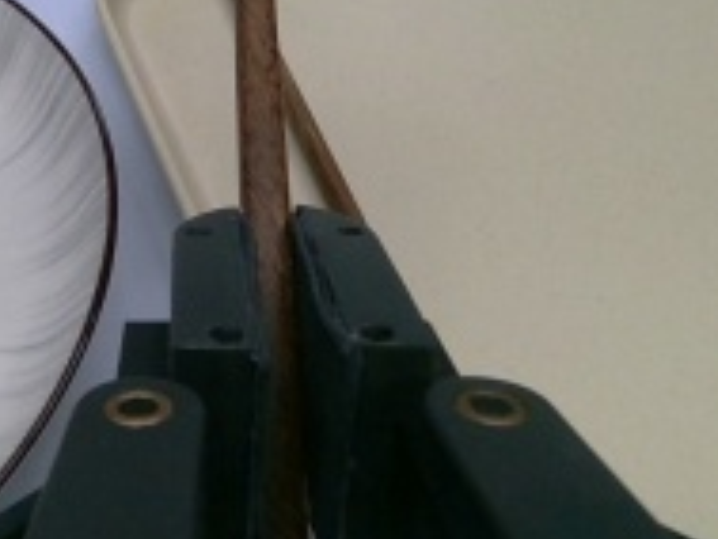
Operator: What's the z-distance of the surface at (252, 195) from the camera? Measure in centimetres.
Robot: 10.4 centimeters
Operator: Roughly how far is the surface at (621, 157) from the surface at (423, 408) in the actual scene? Measure in centimetres.
Robot: 16.3 centimeters
Operator: What's the 3D distance the surface at (681, 233) to the surface at (222, 85)? Measure in centimetres.
Robot: 11.5 centimeters
Operator: So how far away from us is the surface at (423, 408) in this picture? Measure in centimetres.
Robot: 7.5 centimeters
Operator: farther from camera: the surface at (697, 206) than the surface at (214, 218)? True or false?
Robot: true
Operator: how far away is the surface at (222, 85) from the camera in this shot
Measure in centimetres.
Robot: 21.1 centimeters
Operator: Distance of the surface at (621, 157) from camera < 40 centimeters? True or false?
Robot: true
Operator: The surface at (681, 233) — depth? Measure in centimetres.
Robot: 21.1 centimeters
